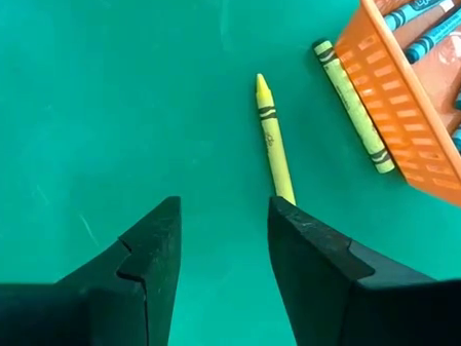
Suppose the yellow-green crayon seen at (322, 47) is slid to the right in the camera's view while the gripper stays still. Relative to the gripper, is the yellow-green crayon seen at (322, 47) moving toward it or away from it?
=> away from it
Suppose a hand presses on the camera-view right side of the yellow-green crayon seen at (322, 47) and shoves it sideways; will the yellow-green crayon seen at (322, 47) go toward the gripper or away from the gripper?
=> toward the gripper
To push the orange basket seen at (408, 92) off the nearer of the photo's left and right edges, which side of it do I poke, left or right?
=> left
